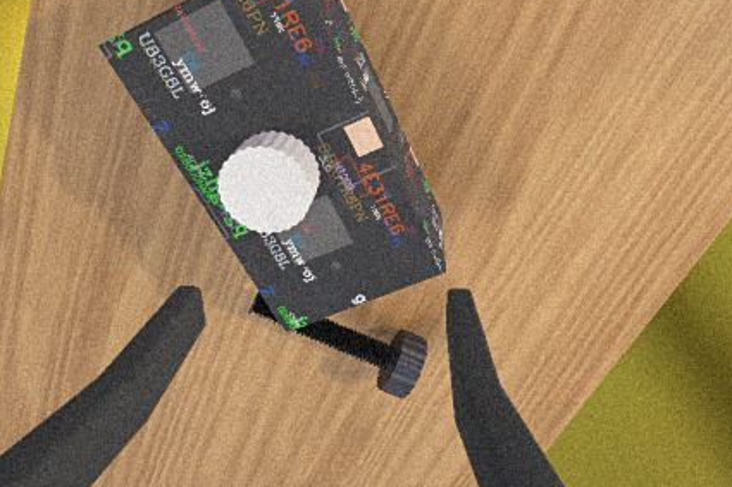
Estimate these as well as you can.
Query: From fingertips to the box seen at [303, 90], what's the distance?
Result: 0.082 m
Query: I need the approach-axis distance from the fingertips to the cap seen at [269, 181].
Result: 0.061 m
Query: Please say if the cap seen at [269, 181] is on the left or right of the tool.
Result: Left
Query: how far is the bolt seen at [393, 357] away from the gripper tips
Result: 0.147 m
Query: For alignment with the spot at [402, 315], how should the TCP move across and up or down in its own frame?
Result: 0.012 m right and 0.086 m down
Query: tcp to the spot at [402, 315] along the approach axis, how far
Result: 0.129 m
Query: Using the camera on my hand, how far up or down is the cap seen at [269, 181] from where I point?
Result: 0.004 m up
